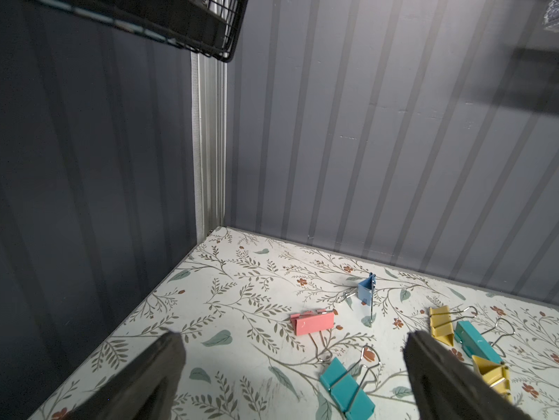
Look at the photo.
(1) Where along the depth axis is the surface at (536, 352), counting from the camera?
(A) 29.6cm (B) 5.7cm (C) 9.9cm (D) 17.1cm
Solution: A
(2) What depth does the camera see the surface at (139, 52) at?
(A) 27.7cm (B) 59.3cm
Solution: A
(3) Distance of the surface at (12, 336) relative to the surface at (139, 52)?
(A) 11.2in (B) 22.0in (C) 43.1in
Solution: A
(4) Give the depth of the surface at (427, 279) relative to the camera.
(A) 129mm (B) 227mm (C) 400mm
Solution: C
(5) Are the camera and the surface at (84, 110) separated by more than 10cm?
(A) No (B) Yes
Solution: B
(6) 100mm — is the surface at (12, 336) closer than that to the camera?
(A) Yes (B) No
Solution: B
